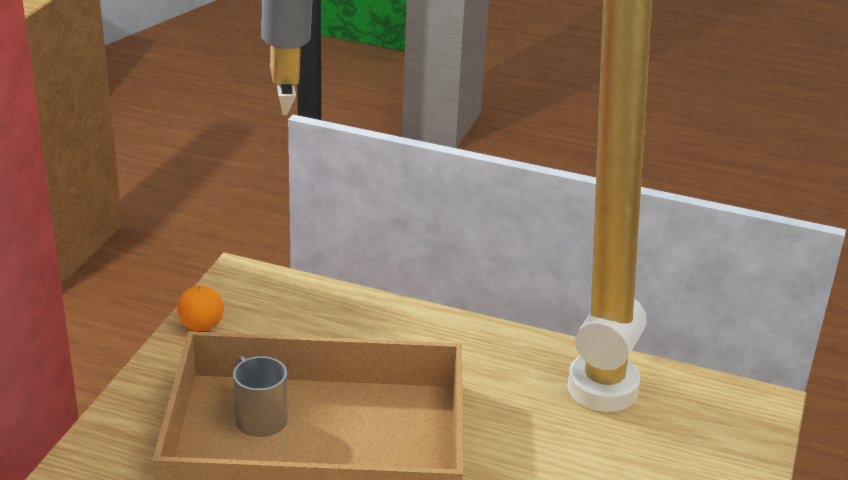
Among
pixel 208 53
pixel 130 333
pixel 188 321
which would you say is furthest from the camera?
pixel 208 53

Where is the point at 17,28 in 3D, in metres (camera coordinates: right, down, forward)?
(-0.621, -0.323, 2.037)

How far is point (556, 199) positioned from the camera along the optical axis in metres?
2.216

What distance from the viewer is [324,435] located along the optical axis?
178.7 cm

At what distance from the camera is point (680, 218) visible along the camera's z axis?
215.6cm

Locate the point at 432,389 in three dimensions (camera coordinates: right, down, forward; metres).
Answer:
(0.012, 0.210, 1.876)

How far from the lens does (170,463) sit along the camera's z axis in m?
1.632

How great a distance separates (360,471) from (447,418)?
0.225 m

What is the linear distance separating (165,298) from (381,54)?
64.53 inches

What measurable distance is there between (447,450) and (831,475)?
1.635 m

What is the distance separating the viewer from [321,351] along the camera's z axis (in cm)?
185.2

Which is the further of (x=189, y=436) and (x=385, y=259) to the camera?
(x=385, y=259)

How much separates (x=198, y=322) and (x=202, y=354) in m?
0.089

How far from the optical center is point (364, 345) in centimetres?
184.5

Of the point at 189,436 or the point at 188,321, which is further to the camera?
the point at 188,321

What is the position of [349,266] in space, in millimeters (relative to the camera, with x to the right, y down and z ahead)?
(-136, 48, 2439)

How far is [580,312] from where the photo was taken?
2318 millimetres

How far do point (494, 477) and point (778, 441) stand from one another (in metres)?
0.401

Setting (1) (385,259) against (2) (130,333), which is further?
(2) (130,333)

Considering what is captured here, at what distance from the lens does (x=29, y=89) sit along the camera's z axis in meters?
2.104

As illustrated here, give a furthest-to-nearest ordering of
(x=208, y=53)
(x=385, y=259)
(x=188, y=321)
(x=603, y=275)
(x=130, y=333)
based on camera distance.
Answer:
(x=208, y=53) → (x=130, y=333) → (x=385, y=259) → (x=188, y=321) → (x=603, y=275)

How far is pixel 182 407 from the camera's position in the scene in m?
1.784

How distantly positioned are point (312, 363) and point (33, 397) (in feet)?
2.307
